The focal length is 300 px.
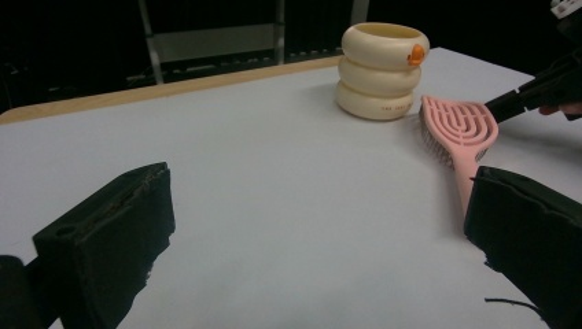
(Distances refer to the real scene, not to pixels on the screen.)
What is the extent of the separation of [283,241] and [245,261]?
0.104 feet

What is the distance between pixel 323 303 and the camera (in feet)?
0.608

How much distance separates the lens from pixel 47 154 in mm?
296

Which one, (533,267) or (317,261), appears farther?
(317,261)

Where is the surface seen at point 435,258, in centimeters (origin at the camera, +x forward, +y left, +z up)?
(21.5, -10.5, -6.8)

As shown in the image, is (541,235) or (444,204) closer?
(541,235)

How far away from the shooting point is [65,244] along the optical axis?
0.176 ft

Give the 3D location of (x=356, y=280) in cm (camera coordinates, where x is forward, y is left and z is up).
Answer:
(19.9, -4.3, -7.7)

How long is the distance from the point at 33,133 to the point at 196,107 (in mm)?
177

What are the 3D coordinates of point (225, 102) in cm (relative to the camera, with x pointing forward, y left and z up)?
(40.7, 8.9, 8.6)

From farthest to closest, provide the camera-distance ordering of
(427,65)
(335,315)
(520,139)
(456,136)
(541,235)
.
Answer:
(427,65), (520,139), (456,136), (335,315), (541,235)

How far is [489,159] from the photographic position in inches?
12.58

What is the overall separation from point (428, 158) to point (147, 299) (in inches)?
11.28

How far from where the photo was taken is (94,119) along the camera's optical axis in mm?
354

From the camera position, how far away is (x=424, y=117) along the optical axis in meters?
0.327

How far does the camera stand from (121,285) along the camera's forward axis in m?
0.066

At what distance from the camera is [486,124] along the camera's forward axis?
0.320m

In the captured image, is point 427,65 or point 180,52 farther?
point 180,52

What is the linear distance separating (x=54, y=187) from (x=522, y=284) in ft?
1.060

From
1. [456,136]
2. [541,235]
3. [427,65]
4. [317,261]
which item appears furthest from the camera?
[427,65]

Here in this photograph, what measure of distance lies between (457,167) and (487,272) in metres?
0.100

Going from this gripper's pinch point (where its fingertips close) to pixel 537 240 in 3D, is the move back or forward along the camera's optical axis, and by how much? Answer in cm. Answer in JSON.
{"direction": "back", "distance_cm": 4.5}

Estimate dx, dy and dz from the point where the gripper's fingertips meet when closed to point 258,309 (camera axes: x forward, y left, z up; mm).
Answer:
(68, 29, -81)

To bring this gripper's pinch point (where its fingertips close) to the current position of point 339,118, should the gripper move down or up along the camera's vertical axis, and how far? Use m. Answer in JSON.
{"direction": "up", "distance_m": 0.067}

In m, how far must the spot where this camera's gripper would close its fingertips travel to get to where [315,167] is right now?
0.183

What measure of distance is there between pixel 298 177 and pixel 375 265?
0.107 m

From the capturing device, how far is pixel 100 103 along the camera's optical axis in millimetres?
430
